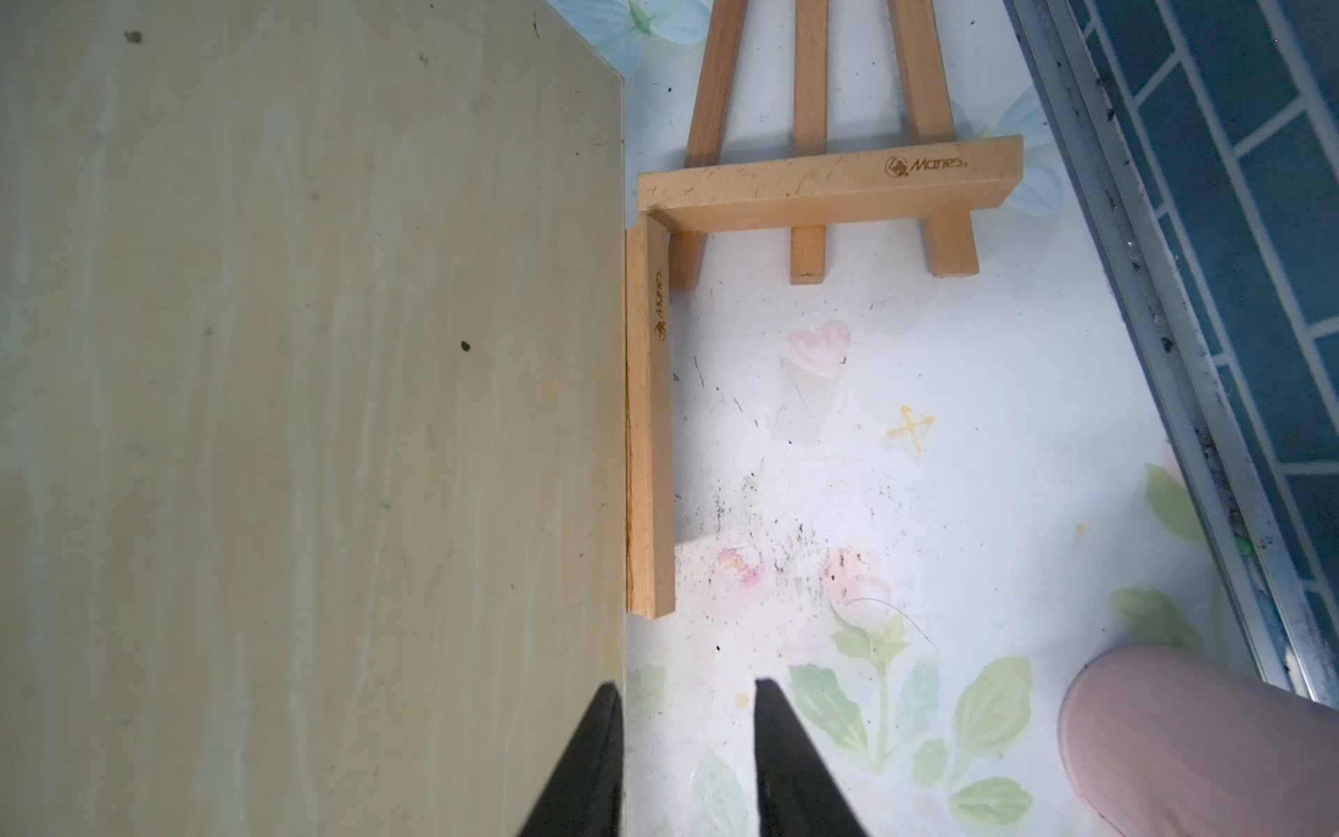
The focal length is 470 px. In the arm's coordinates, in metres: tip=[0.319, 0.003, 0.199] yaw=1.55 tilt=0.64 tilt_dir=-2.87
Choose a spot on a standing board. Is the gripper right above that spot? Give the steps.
Standing board: at (291, 362)
Spot straight below the gripper: (742, 570)
Error right in the image ~ -0.115 m
Error up in the image ~ 0.073 m
Image right, in the arm's axes = (cos(yaw), sin(yaw)) = (cos(1.55), sin(1.55)) = (0.021, 1.000)
Image up, in the arm's axes = (-sin(yaw), cos(yaw)) = (-1.000, 0.021)
Move = error right * image right + error up * image up = -0.115 * (0.021, 1.000) + 0.073 * (-1.000, 0.021) = (-0.075, -0.113) m
Target = tip + move = (0.319, 0.003) + (-0.075, -0.113) = (0.244, -0.110) m
Length of the move = sqrt((-0.075)**2 + (-0.113)**2) = 0.136 m
Lined up (within 0.02 m)? 0.136 >= 0.02, so no
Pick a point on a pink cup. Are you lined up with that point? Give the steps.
Pink cup: at (1196, 739)
Spot straight below the gripper: (742, 570)
Error right in the image ~ 0.180 m
Error up in the image ~ -0.046 m
Image right, in the arm's axes = (cos(yaw), sin(yaw)) = (cos(1.55), sin(1.55)) = (0.021, 1.000)
Image up, in the arm's axes = (-sin(yaw), cos(yaw)) = (-1.000, 0.021)
Move = error right * image right + error up * image up = 0.180 * (0.021, 1.000) + (-0.046) * (-1.000, 0.021) = (0.050, 0.179) m
Target = tip + move = (0.319, 0.003) + (0.050, 0.179) = (0.369, 0.182) m
Length of the move = sqrt(0.050**2 + 0.179**2) = 0.186 m
Lined up (within 0.02 m)? 0.186 >= 0.02, so no
